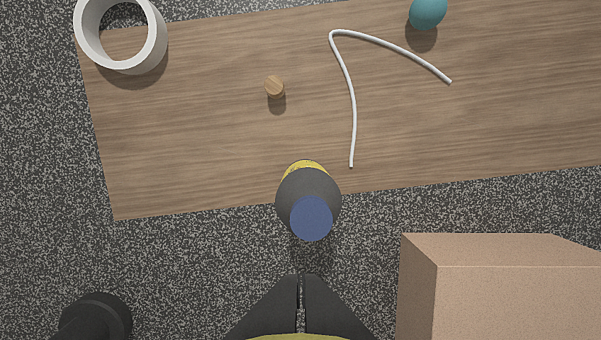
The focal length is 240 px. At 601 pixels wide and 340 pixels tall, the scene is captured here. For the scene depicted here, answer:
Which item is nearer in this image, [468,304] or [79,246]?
[468,304]

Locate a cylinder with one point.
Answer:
(274, 86)

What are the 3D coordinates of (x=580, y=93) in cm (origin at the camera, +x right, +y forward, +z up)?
(36.2, 31.2, 9.9)

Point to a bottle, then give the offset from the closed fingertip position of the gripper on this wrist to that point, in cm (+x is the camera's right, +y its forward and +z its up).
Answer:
(308, 208), offset (0.5, 4.9, 2.6)

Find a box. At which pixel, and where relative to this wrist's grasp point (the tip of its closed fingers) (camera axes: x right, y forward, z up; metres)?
(497, 287), offset (0.202, 0.132, -0.069)

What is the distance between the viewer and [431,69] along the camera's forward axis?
30.5cm

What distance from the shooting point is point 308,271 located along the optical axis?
342 millimetres

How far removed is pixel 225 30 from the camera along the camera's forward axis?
0.986 feet

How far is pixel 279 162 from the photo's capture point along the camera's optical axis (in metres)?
0.32

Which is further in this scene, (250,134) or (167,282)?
(167,282)

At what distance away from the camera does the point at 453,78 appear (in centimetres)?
30.9

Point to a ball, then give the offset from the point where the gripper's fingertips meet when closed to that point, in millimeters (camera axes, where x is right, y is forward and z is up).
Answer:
(427, 13), offset (139, 149, 225)

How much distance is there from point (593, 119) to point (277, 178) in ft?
1.38

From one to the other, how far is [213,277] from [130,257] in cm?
11.8

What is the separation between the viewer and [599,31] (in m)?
0.30

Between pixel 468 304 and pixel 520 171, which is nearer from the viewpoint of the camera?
pixel 468 304

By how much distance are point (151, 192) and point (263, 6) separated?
279 mm

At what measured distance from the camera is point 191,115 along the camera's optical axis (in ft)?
1.03

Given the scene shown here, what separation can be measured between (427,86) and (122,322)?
1.689 feet

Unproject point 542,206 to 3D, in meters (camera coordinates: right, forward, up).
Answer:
(0.331, 0.331, -0.050)

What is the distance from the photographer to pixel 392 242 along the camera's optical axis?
1.105 feet
